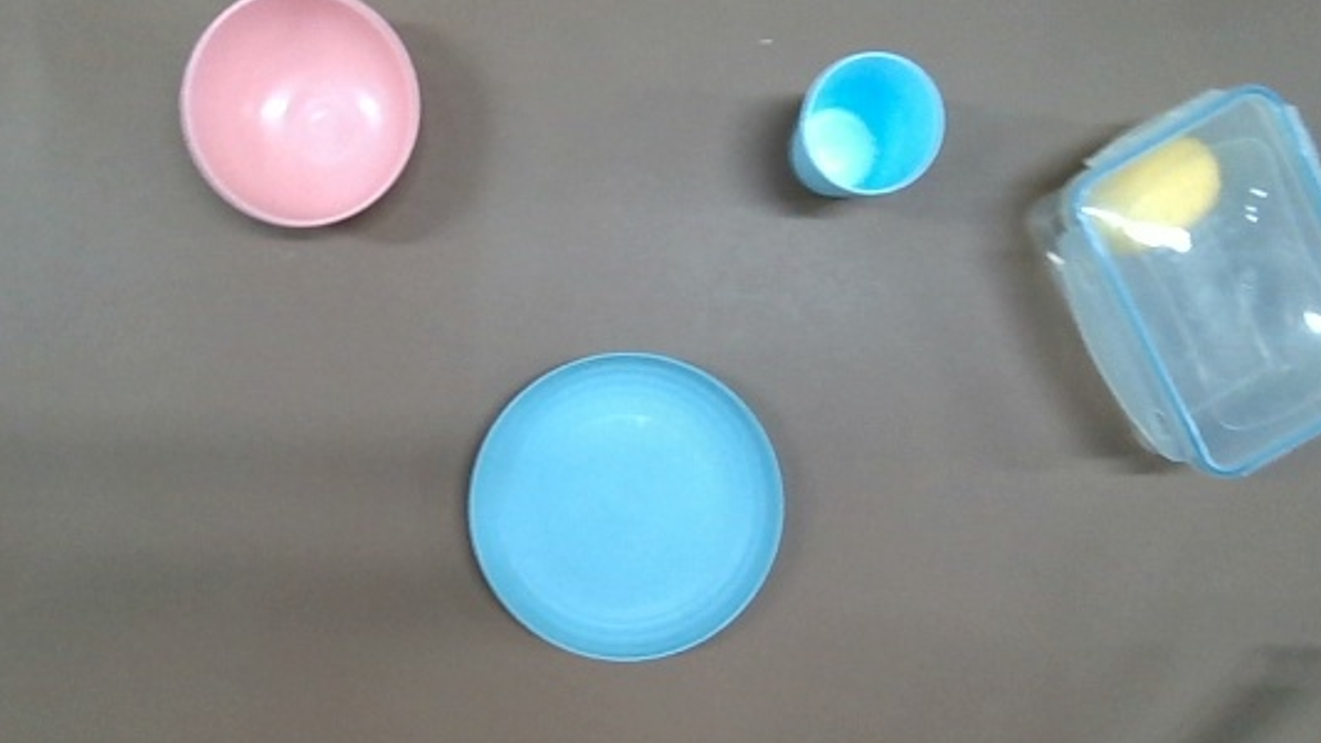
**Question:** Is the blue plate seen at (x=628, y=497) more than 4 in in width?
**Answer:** yes

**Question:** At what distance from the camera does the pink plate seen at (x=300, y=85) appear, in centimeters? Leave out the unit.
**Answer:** 58.6

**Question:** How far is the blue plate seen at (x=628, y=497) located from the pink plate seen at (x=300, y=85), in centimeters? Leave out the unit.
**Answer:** 32.9

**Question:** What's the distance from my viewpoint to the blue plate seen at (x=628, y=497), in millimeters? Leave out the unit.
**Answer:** 627

